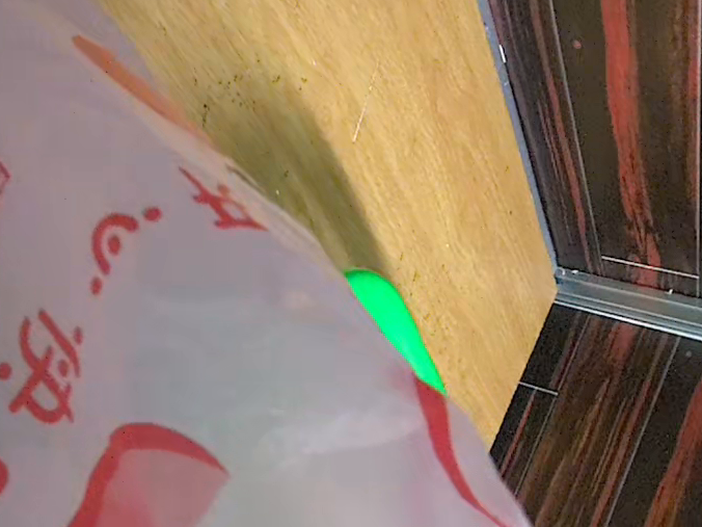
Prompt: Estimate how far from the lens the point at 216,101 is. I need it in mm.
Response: 383 mm

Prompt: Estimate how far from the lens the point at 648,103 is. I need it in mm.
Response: 626 mm

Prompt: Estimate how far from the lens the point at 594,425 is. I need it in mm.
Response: 831 mm

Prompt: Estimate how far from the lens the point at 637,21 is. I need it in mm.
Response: 569 mm

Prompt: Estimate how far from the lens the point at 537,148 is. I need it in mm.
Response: 740 mm

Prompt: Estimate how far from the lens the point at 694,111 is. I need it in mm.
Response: 610 mm

